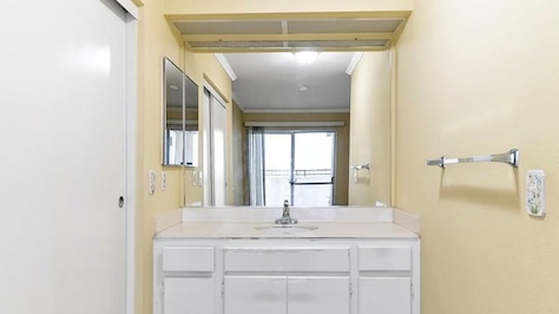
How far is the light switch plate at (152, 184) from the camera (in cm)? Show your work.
Endpoints: (152, 170), (152, 195)
Actual size ≈ 13.3 cm
Size in pixels = 195 - 170 = 25 px
Focal length ≈ 360 px
Depth = focal length * actual size / size in pixels = 360 * 13.3 / 25 = 191.5 cm
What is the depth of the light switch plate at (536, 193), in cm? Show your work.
Endpoints: (535, 169), (535, 217)
Actual size ≈ 13.4 cm
Size in pixels = 217 - 169 = 48 px
Depth = focal length * actual size / size in pixels = 360 * 13.4 / 48 = 100.5 cm
